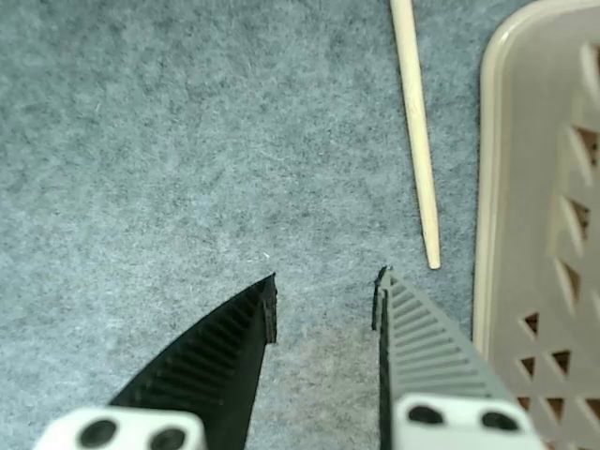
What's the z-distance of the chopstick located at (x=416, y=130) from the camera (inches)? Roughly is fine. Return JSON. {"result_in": 5}
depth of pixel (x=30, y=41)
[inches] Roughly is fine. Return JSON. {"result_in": 5}
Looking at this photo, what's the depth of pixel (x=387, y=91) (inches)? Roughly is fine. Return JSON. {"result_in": 5}
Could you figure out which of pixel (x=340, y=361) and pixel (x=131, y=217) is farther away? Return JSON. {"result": "pixel (x=340, y=361)"}
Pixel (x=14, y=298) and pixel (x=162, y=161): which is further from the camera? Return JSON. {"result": "pixel (x=14, y=298)"}
